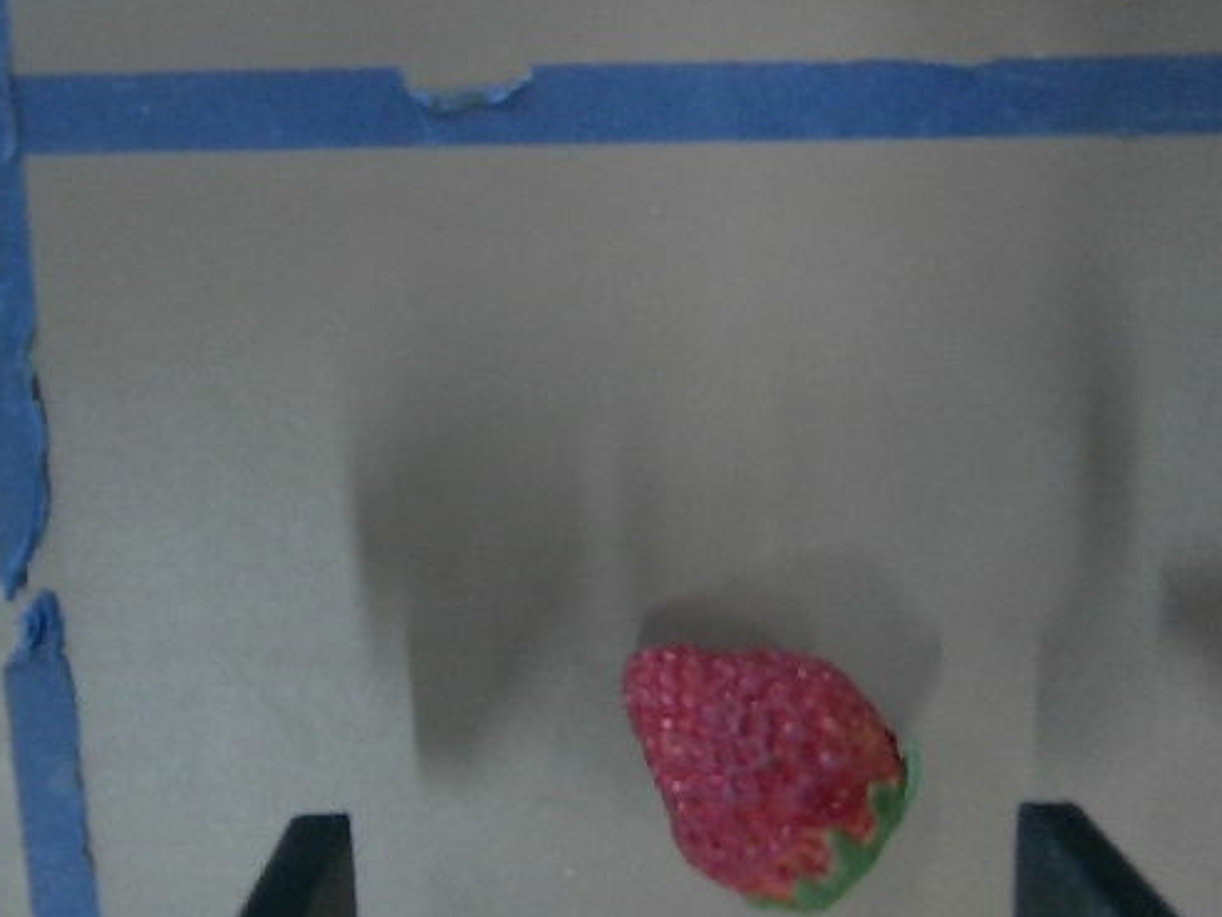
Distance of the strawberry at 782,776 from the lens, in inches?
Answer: Somewhere near 5.5 in.
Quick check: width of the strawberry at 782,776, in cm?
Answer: Approximately 3.8 cm.
